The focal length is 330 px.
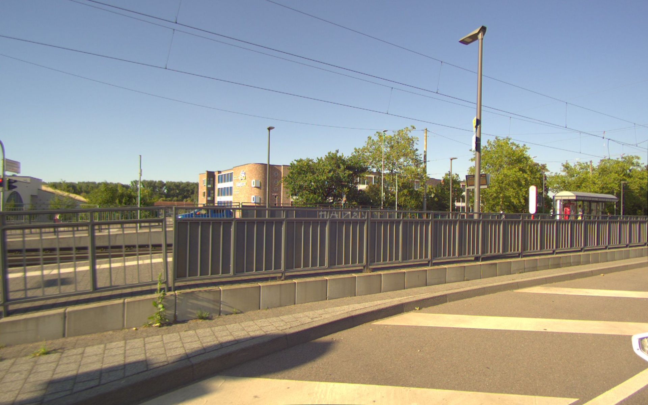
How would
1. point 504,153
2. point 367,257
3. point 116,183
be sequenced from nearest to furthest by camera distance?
point 367,257 < point 116,183 < point 504,153

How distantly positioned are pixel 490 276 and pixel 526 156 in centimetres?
4867

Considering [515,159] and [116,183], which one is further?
[515,159]

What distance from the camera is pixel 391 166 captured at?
4245 cm

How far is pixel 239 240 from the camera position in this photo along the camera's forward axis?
4274 mm

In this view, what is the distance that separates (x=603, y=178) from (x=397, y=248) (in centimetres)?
7853

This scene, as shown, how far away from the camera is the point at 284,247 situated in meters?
4.60

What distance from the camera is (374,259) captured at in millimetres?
5421

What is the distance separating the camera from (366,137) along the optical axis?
1643 inches

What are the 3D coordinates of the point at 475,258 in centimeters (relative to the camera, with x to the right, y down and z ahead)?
(305, 105, 683)

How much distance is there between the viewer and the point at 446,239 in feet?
20.4

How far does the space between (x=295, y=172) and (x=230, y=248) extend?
31.4 m

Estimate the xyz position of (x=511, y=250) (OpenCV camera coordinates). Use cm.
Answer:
(407, 97, 732)

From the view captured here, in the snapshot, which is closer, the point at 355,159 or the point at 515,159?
the point at 355,159

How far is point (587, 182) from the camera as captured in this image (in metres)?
59.4

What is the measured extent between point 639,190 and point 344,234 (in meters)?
95.1

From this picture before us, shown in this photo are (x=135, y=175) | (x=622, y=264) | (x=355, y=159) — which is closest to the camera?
(x=622, y=264)

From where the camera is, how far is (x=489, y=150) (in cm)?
4893

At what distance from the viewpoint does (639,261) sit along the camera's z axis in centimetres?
948

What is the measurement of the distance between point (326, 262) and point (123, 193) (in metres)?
31.9

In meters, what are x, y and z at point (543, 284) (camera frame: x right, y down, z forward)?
(4.35, 1.52, 6.68)

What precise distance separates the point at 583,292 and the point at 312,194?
29.7 metres

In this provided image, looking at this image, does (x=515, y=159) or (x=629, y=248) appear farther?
(x=515, y=159)
